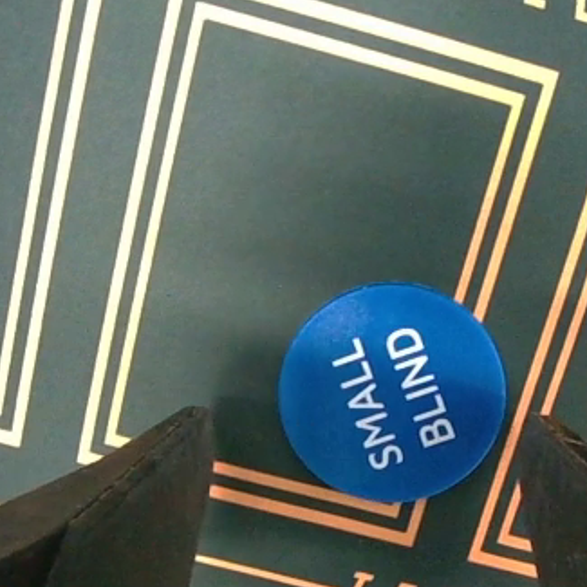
Width of the blue SMALL BLIND disc please.
Options: 48 mm | 9 mm | 16 mm | 28 mm
Answer: 48 mm
Depth reading at the blue SMALL BLIND disc?
Options: 151 mm | 106 mm | 75 mm | 53 mm
Answer: 151 mm
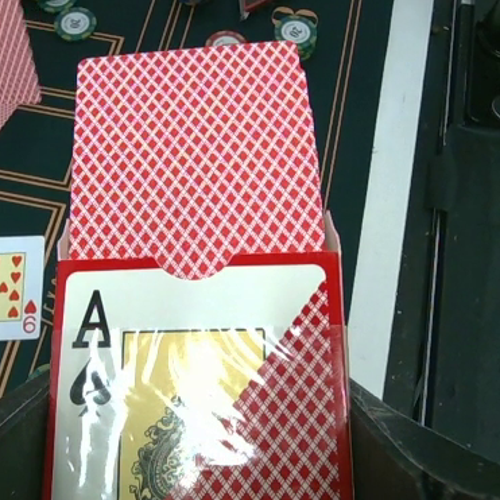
Width of the red-backed card at (x=197, y=155) please.
Options: 174 mm | 38 mm | 105 mm | 63 mm
Answer: 63 mm
Depth reading at the red-backed card at (x=197, y=155)?
Options: 57 mm | 137 mm | 89 mm | 211 mm
Answer: 137 mm
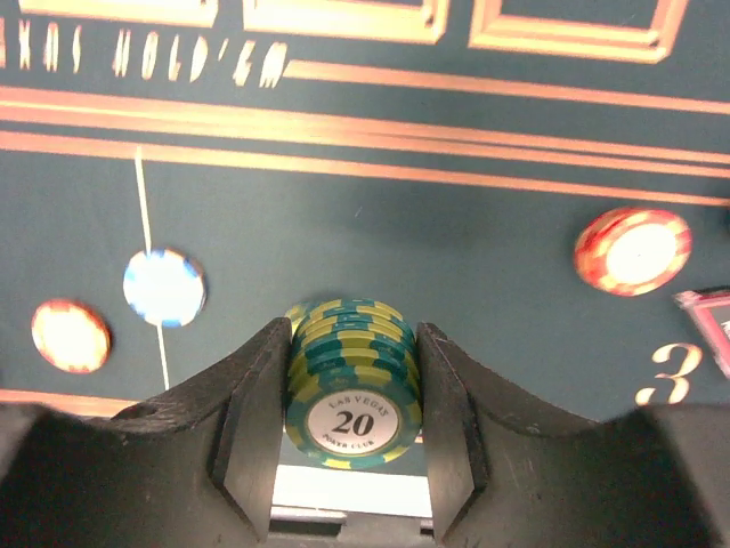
Width of the blue chip at (x=163, y=280) please.
Options: 25 mm | 42 mm | 71 mm
Answer: 42 mm
Depth reading at the blue chip at (x=163, y=280)?
Options: 134 mm | 223 mm | 48 mm | 80 mm
Answer: 223 mm
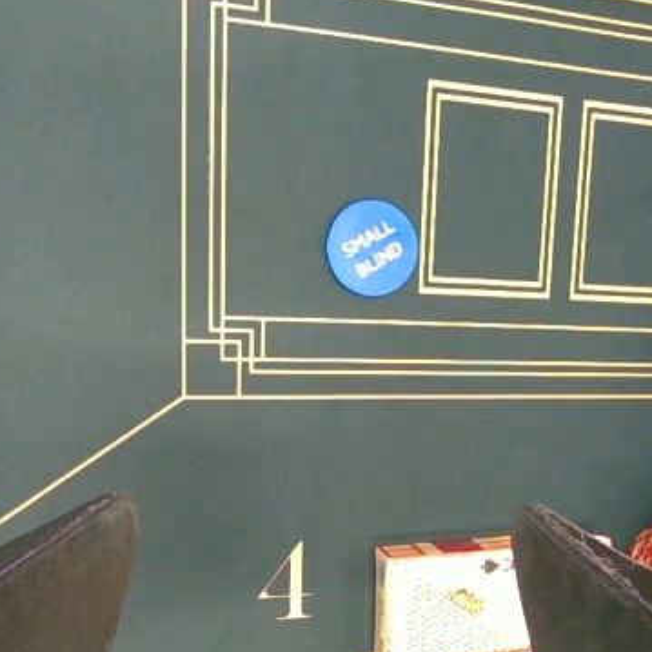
Depth reading at the blue SMALL BLIND disc?
Options: 366 mm | 190 mm
Answer: 366 mm
